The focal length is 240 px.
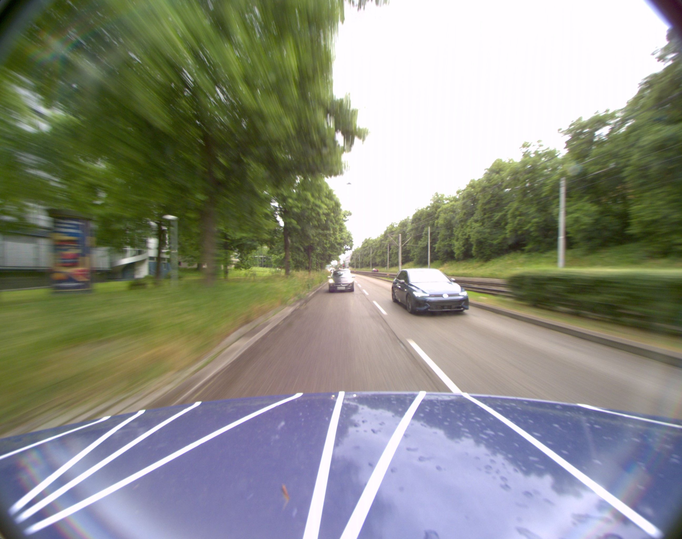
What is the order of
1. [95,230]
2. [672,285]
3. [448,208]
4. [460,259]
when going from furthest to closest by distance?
[448,208] > [460,259] > [95,230] > [672,285]

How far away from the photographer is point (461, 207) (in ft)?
178

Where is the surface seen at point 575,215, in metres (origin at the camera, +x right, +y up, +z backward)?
(23.47, 5.66, -24.10)

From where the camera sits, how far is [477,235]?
1531 inches

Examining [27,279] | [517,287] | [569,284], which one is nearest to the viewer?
[569,284]

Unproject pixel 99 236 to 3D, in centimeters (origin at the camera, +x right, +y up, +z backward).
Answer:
(-1471, 216, -1449)

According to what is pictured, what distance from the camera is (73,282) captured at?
35.7 ft

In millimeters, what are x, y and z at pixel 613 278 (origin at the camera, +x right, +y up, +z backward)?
(6003, -148, -5309)

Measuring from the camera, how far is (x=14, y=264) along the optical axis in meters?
19.9

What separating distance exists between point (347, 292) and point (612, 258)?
25.3m

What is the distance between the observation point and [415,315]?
795 cm

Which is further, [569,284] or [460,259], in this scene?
[460,259]

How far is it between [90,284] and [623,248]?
4040 cm

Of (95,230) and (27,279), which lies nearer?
(95,230)

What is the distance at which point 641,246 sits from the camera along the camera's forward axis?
71.2 feet

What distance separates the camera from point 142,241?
58.4 ft

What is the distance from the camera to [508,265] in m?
33.0

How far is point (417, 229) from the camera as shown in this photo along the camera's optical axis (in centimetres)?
6587

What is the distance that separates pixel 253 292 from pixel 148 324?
334 cm

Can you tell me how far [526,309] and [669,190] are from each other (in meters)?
24.0

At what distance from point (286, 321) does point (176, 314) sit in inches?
149

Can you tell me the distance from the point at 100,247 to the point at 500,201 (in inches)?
1953

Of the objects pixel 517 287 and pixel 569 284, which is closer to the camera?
pixel 569 284
